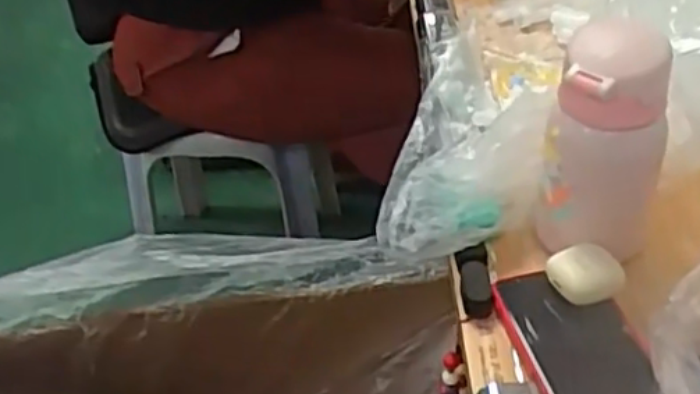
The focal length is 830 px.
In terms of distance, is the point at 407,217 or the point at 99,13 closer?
the point at 407,217

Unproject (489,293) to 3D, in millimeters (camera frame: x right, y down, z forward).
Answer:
(95, 66, 572)

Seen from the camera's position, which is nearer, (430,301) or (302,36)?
(430,301)

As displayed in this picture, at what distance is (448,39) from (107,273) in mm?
381

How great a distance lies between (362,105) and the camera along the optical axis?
1.146 m

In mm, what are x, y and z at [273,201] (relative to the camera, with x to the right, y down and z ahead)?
(-161, 9, 1758)

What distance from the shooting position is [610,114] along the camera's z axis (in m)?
0.523

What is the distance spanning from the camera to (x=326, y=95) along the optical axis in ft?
3.756

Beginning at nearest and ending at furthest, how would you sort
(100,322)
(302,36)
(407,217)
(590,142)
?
(590,142) < (407,217) < (100,322) < (302,36)

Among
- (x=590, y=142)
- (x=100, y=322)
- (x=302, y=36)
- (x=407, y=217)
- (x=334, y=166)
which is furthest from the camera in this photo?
(x=334, y=166)

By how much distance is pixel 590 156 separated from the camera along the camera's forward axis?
54.9 cm

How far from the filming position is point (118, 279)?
2.394ft

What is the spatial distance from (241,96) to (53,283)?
1.479 ft

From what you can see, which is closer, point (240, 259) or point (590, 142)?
point (590, 142)

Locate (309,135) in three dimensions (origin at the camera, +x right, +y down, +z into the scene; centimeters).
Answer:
(-5.5, -8.4, 113.9)

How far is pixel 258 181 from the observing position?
1.762 meters

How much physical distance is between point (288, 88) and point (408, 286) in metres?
0.464

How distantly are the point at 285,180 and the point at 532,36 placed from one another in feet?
1.816

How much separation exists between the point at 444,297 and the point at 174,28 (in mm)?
554

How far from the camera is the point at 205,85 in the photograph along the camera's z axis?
3.667ft

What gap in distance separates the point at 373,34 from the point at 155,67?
0.296 metres

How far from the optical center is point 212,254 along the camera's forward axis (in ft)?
2.441

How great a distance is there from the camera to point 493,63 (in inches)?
32.53
